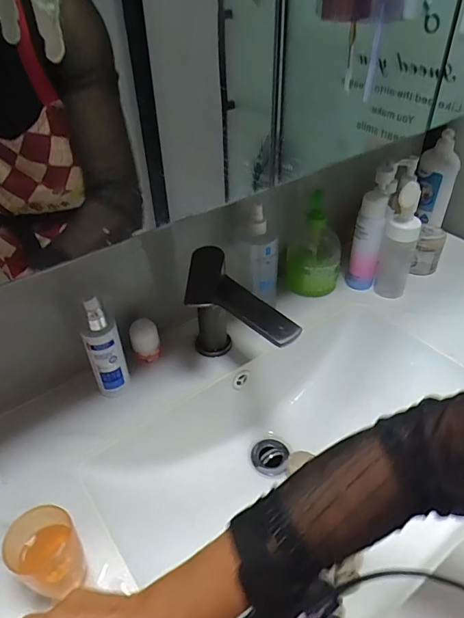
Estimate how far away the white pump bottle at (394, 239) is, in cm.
67.2
